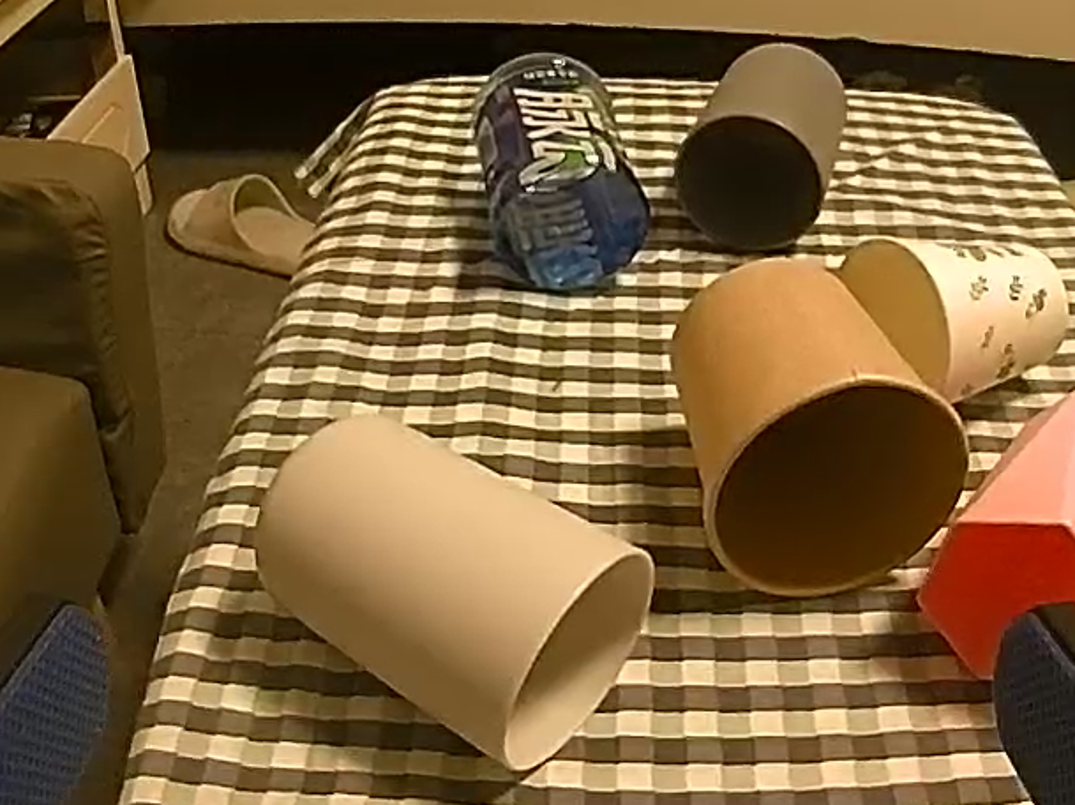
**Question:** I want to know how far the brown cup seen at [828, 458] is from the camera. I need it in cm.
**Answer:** 37.2 cm.

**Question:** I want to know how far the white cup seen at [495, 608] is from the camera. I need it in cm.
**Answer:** 26.8 cm.

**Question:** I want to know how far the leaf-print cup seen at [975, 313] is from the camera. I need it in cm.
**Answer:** 38.1 cm.

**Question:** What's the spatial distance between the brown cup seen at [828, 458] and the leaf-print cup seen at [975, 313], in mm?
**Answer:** 79 mm.

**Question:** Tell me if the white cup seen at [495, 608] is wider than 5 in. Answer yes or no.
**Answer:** No.

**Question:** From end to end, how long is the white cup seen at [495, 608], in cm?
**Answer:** 11.9 cm.

